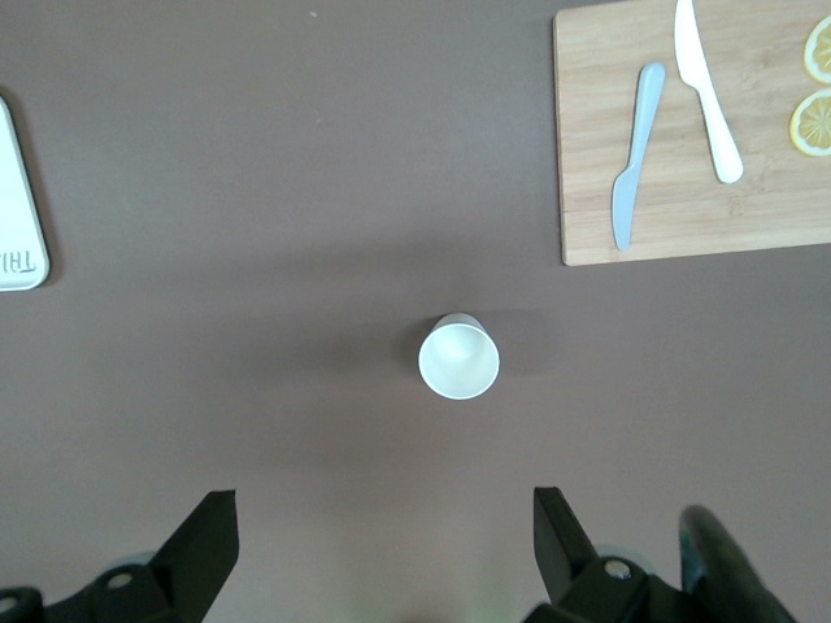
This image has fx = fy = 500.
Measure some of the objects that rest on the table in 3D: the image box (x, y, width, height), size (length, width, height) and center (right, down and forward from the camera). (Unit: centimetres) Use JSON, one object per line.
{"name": "white cup", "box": [419, 313, 81, 87], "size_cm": [8.1, 7.6, 7.3], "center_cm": [4.7, 4.0, 52.3]}

